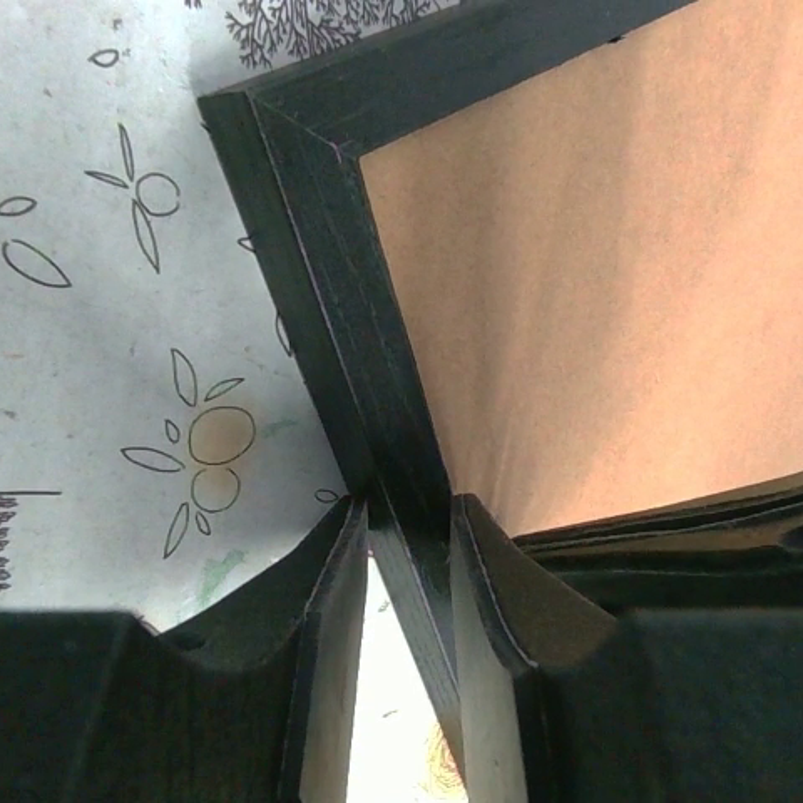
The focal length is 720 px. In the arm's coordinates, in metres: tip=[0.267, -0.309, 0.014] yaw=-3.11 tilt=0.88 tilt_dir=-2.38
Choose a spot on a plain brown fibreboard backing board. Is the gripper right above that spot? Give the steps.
Plain brown fibreboard backing board: at (678, 225)
Spot straight below the gripper: (407, 499)
Error right in the image: about 0.097 m
Error up in the image: about 0.051 m
Image right, in the arm's axes = (cos(yaw), sin(yaw)) = (cos(-3.11), sin(-3.11)) = (-1.000, -0.032)
Image up, in the arm's axes = (-sin(yaw), cos(yaw)) = (0.032, -1.000)
Move = error right * image right + error up * image up = 0.097 * (-1.000, -0.032) + 0.051 * (0.032, -1.000) = (-0.095, -0.054) m
Goal = tip + move = (0.267, -0.309) + (-0.095, -0.054) = (0.172, -0.363) m
Distance to move = sqrt((-0.095)^2 + (-0.054)^2) = 0.109 m
Lined up (within 0.02 m)? 0.109 >= 0.02, so no
